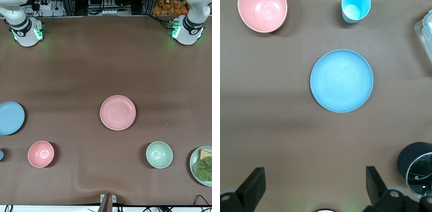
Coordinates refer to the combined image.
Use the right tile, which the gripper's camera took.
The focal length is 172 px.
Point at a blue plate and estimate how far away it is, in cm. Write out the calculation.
Location: (341, 81)
Endpoints: (310, 81), (373, 81)
Apparent size = 373 - 310 = 63 px
Physical size ≈ 20.3 cm
Depth = focal length · physical size / apparent size = 172 · 20.3 / 63 = 55.4 cm
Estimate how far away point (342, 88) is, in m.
0.56
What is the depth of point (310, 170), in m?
0.62
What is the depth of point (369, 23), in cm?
52.7
